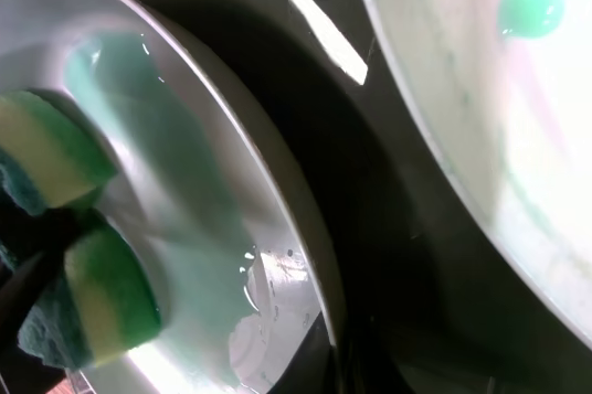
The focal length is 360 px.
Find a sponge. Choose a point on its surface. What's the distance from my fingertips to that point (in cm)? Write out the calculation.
Where the fingertips would meet: pixel (341, 325), depth ≈ 9.5 cm
Sponge: pixel (94, 315), depth ≈ 13.2 cm
Forward = object depth - fingertip depth = 13.2 - 9.5 = 3.7 cm
Right of the fingertips ≈ -9.2 cm
Down from the fingertips ≈ 1.0 cm
Total distance = √(forward² + right² + down²) = √(3.7² + (-9.2)² + 1.0²) = 10.0 cm
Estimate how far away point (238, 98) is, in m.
0.088
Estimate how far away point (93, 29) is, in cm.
11.3
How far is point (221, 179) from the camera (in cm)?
10.6
